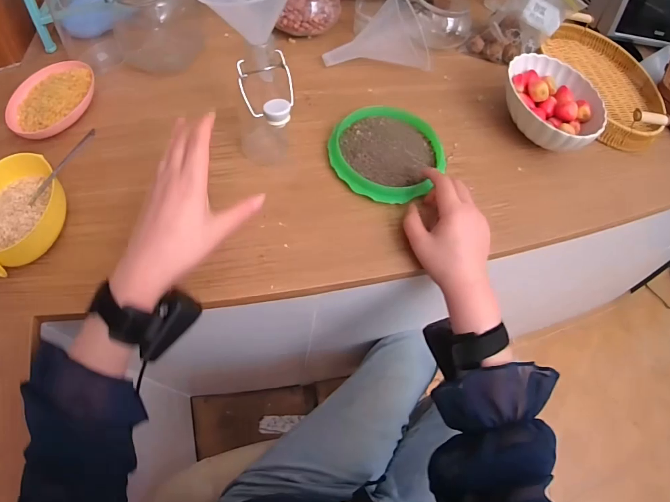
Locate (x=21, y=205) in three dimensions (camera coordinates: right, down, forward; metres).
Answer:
(-0.336, -0.038, 0.353)

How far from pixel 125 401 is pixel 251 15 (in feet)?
1.17

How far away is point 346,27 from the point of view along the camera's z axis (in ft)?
1.89

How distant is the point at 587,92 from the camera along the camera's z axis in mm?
460

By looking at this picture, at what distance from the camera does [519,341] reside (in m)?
1.26

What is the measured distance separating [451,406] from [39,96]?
0.63 m

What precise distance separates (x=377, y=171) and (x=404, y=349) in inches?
13.51

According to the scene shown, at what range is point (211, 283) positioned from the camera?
0.38 meters

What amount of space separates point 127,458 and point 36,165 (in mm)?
316

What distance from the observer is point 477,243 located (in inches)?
15.11

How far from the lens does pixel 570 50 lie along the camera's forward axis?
1.996 ft

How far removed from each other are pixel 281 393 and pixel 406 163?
0.79 m

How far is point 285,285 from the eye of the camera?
0.39 meters

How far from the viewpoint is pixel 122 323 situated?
0.907 feet

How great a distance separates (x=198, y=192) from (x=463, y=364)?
0.912ft

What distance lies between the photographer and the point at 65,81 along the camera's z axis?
439 mm

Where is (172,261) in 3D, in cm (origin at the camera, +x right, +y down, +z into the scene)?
(-12.0, 1.0, 29.2)

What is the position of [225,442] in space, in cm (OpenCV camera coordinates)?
(-26.0, 49.4, 95.1)
